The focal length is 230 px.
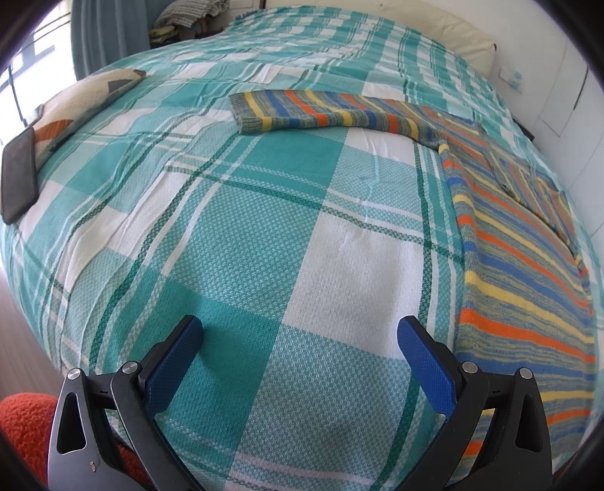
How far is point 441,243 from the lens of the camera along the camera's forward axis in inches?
5.78

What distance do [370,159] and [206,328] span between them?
7.27 inches

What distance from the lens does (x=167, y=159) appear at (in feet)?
0.545

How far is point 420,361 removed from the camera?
7.9 centimetres

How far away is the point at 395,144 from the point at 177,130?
227 mm

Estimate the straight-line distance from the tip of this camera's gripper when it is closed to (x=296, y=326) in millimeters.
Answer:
21

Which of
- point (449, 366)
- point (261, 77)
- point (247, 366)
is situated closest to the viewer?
point (449, 366)

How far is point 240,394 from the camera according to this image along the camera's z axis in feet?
0.299

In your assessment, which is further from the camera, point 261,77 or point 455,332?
point 261,77

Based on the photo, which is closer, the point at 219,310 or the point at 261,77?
the point at 219,310

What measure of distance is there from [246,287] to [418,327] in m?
0.086

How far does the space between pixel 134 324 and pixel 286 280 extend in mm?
88

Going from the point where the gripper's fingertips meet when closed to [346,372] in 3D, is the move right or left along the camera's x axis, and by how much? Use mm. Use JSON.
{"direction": "right", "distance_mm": 23}

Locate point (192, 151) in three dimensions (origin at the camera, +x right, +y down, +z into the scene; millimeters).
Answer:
(-92, -85, 174)

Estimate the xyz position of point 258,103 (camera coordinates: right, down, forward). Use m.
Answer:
(-0.046, -0.165, 0.223)

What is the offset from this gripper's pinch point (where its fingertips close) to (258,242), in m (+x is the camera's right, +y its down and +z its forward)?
(-0.023, -0.039, 0.002)

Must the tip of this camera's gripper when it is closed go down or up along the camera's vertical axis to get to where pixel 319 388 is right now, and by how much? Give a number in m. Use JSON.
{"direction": "down", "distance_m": 0.030}

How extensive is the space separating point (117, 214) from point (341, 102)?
27.8 centimetres

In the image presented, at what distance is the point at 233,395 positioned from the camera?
0.091 metres

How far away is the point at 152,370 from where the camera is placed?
0.060 meters

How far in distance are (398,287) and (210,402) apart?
0.386 feet

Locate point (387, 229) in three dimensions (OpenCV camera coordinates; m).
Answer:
(0.060, -0.014, 0.148)

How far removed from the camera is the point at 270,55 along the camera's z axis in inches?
16.07

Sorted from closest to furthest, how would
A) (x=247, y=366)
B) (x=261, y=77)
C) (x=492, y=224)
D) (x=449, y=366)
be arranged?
(x=449, y=366) → (x=247, y=366) → (x=492, y=224) → (x=261, y=77)

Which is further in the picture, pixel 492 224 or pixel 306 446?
pixel 492 224

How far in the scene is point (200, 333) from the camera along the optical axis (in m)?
0.098

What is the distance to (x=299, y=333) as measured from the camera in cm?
10.8
